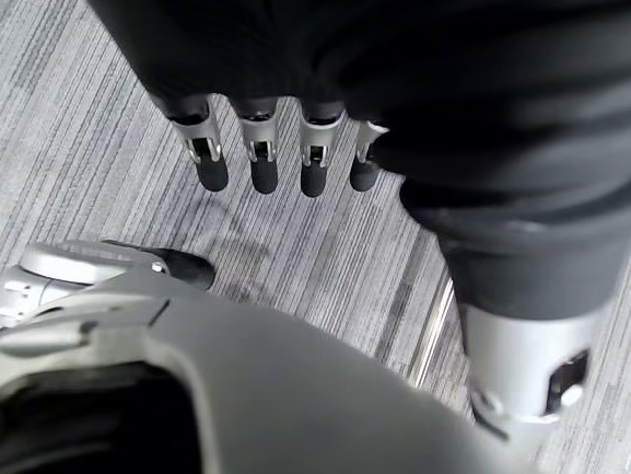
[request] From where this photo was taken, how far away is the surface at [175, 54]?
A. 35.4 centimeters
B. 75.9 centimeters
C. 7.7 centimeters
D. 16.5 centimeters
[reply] C
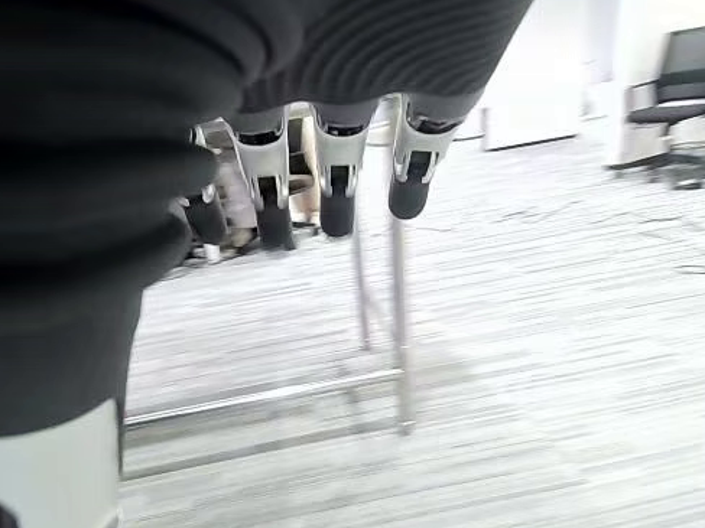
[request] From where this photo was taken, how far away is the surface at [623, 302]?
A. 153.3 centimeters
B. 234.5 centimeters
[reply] A
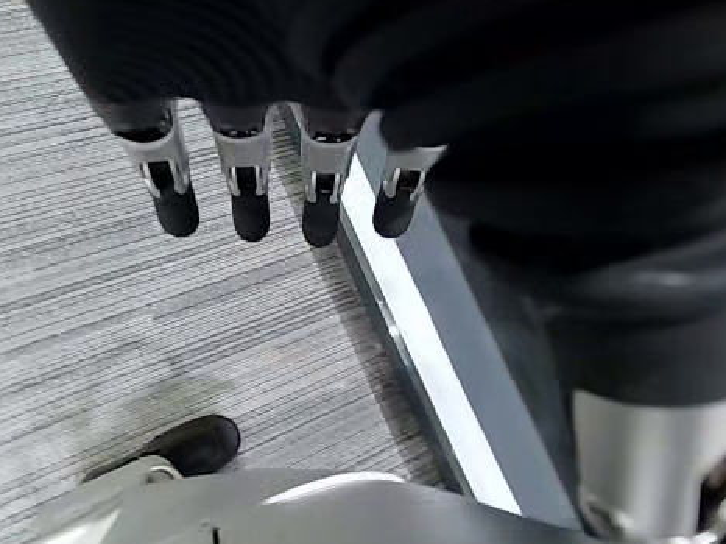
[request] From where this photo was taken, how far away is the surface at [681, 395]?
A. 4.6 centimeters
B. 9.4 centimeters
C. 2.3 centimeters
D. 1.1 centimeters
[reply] B
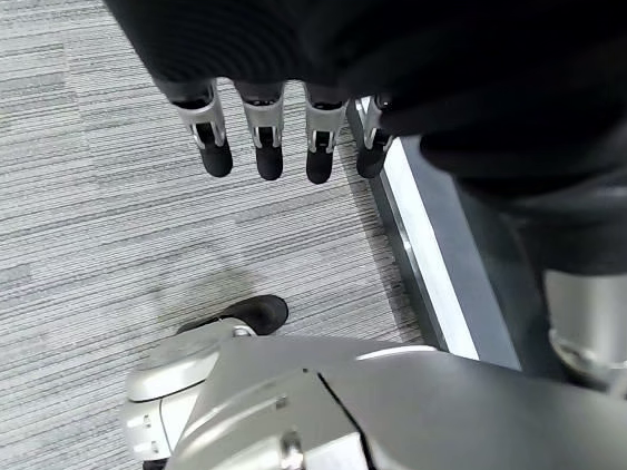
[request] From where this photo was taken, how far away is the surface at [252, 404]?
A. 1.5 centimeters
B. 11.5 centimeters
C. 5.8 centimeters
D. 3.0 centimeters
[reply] B
